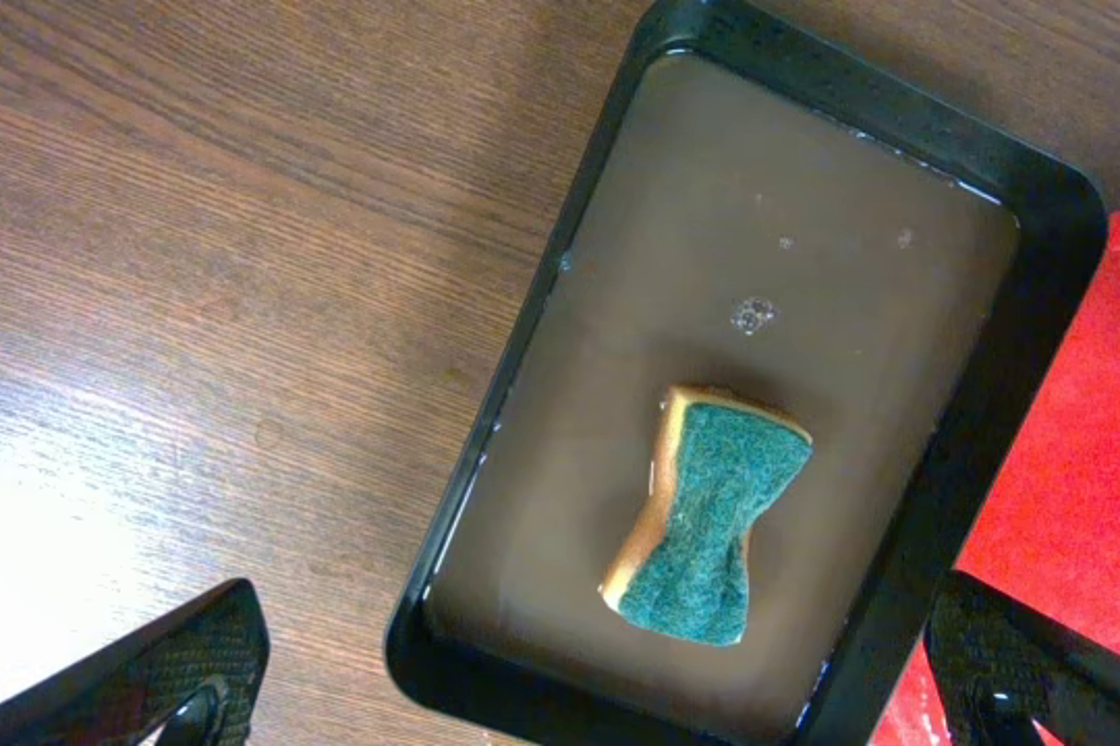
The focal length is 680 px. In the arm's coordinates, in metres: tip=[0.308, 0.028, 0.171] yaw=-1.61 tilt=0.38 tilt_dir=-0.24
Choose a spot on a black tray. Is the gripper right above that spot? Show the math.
Black tray: at (463, 682)
Spot straight below the gripper: (562, 422)
Error right in the picture ≈ -0.038 m
Error up in the picture ≈ -0.101 m
Picture right, in the arm's axes = (cos(yaw), sin(yaw)) = (cos(-1.61), sin(-1.61)) = (-0.039, -0.999)
Picture up, in the arm's axes = (-sin(yaw), cos(yaw)) = (0.999, -0.039)
Move = error right × picture right + error up × picture up = -0.038 × (-0.039, -0.999) + (-0.101) × (0.999, -0.039) = (-0.099, 0.042) m
New position = tip + move = (0.308, 0.028) + (-0.099, 0.042) = (0.209, 0.070) m
Length of the move = √((-0.099)² + 0.042²) = 0.108 m
Lined up (within 0.02 m)? 0.108 ≥ 0.02, so no
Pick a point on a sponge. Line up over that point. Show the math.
Sponge: at (731, 444)
Spot straight below the gripper: (562, 422)
Error right in the picture ≈ 0.062 m
Error up in the picture ≈ -0.004 m
Picture right, in the arm's axes = (cos(yaw), sin(yaw)) = (cos(-1.61), sin(-1.61)) = (-0.039, -0.999)
Picture up, in the arm's axes = (-sin(yaw), cos(yaw)) = (0.999, -0.039)
Move = error right × picture right + error up × picture up = 0.062 × (-0.039, -0.999) + (-0.004) × (0.999, -0.039) = (-0.006, -0.062) m
New position = tip + move = (0.308, 0.028) + (-0.006, -0.062) = (0.302, -0.034) m
Length of the move = √((-0.006)² + (-0.062)²) = 0.062 m
Lined up already (within 0.02 m)? 0.062 ≥ 0.02, so no
